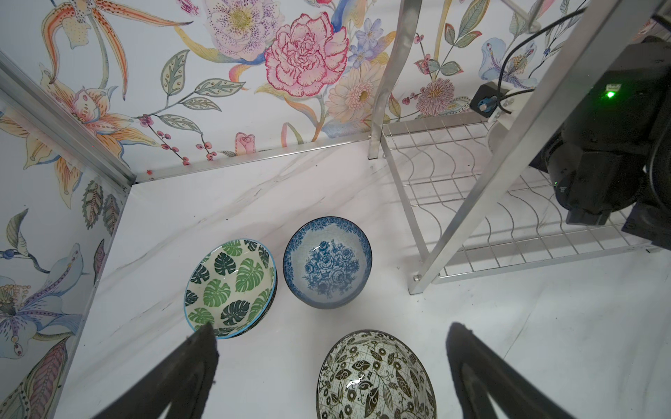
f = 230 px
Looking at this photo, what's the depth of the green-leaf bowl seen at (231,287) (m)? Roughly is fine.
Roughly 0.34 metres
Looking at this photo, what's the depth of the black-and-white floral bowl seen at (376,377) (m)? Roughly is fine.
Roughly 0.28 metres
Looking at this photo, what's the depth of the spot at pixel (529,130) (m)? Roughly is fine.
Roughly 0.12 metres
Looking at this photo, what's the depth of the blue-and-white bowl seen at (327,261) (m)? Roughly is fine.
Roughly 0.35 metres
